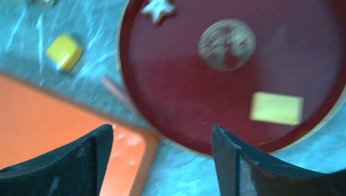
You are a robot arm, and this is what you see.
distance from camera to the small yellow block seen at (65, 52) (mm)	337
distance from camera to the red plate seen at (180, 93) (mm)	316
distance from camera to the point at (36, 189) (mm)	66
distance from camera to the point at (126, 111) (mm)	331
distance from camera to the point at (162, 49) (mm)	326
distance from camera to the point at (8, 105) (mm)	289
